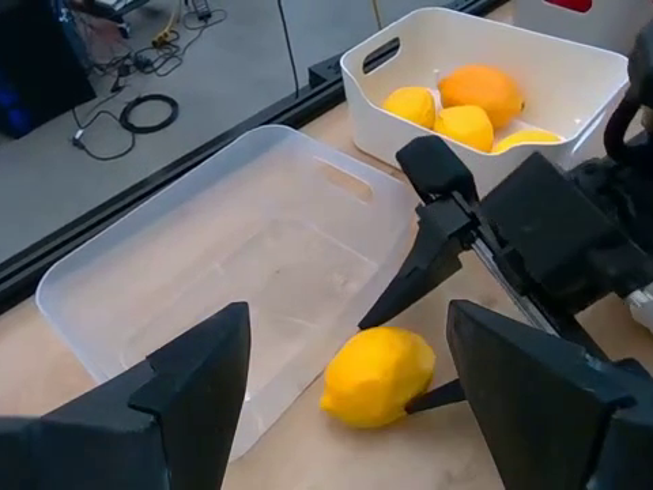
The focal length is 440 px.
**Question:** The yellow lemon at (381, 366): still ahead of the fingertips after they advance 40 mm in the direction they face?
A: Yes
B: No
**Answer:** A

**Question:** Which way is the yellow lemon at (381, 366) from the fingertips, left or right, and how far?
A: 30 mm to the left
B: 30 mm to the right
**Answer:** B

**Question:** What is the up/down distance the TCP must travel in the tool frame to align with the yellow lemon at (381, 366)?
A: 84 mm up
B: 84 mm down
**Answer:** B

